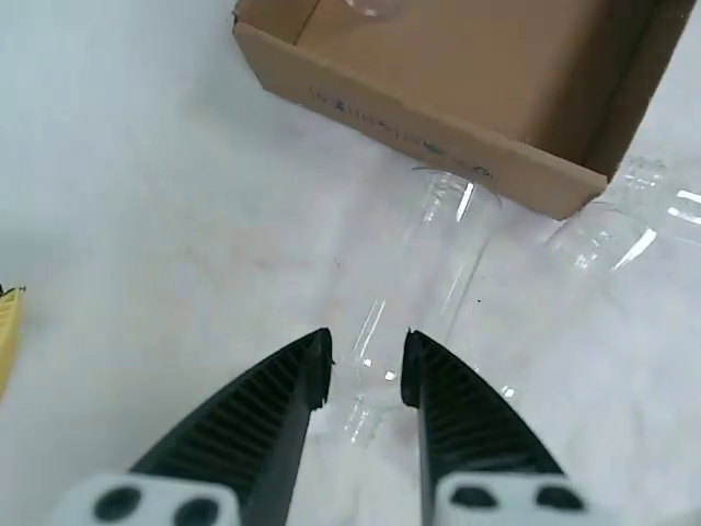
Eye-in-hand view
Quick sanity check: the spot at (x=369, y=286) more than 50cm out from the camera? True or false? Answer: false
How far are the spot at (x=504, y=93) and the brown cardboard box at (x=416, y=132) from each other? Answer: roughly 6.2cm
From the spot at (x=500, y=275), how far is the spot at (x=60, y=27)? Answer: roughly 25.3cm
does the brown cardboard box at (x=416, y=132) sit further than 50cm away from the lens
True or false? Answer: false
